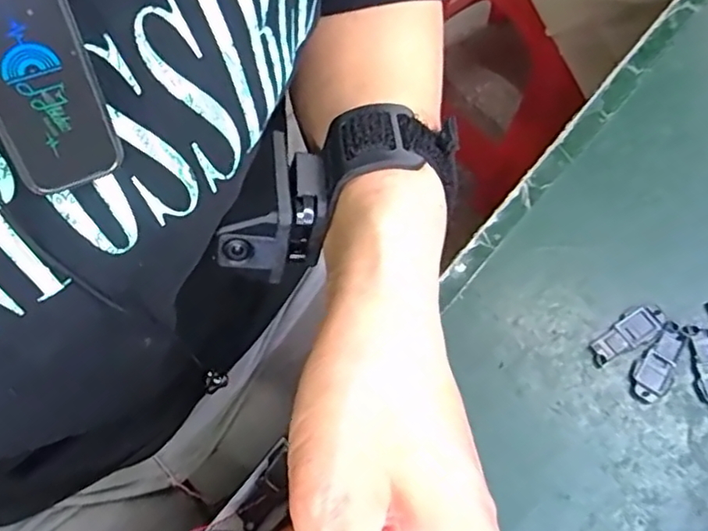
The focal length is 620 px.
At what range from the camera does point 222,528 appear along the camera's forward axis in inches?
9.51

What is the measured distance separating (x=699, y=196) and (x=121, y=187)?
0.284 metres

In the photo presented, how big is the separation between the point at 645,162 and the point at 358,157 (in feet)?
0.604

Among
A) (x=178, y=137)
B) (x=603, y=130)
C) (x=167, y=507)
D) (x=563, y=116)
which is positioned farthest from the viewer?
(x=563, y=116)

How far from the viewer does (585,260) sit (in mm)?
313

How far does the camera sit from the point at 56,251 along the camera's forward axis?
18.6 cm

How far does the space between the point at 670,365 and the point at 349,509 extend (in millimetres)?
194

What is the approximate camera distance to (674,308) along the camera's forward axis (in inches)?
11.96

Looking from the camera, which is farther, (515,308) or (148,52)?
(515,308)

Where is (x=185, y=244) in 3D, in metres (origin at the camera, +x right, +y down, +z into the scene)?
(-0.059, -0.007, 0.214)

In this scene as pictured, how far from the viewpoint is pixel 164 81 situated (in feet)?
0.583

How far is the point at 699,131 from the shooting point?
340mm

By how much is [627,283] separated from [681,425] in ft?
0.223

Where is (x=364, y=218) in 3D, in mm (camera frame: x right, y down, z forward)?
(4, -16, 209)

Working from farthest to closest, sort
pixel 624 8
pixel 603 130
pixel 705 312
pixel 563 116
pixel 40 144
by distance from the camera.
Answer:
1. pixel 563 116
2. pixel 624 8
3. pixel 603 130
4. pixel 705 312
5. pixel 40 144

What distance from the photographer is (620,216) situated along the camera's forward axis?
12.70 inches

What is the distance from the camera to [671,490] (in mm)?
276

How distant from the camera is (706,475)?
27.9cm

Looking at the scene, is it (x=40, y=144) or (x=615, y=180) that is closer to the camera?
(x=40, y=144)

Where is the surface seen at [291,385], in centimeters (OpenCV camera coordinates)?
(-4.2, 8.0, 41.5)

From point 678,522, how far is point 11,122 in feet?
0.957

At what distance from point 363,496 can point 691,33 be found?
332 mm

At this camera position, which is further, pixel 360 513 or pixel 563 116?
pixel 563 116
